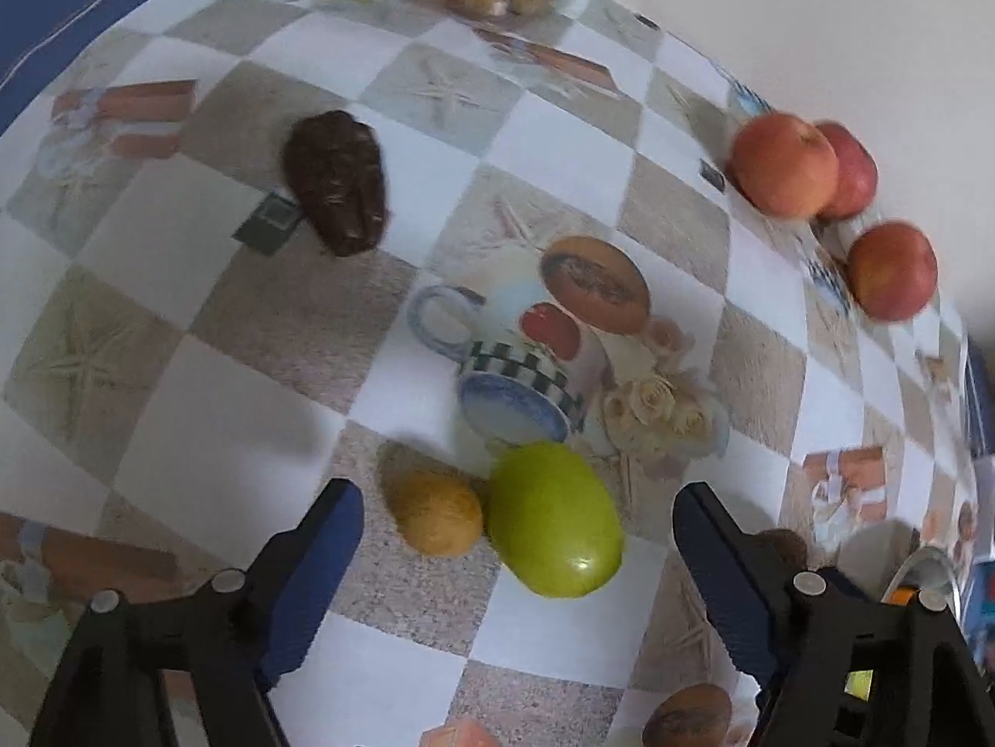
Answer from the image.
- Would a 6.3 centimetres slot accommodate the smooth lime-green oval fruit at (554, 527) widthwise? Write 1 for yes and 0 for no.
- 1
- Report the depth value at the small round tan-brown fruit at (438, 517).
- About 13.2 centimetres.
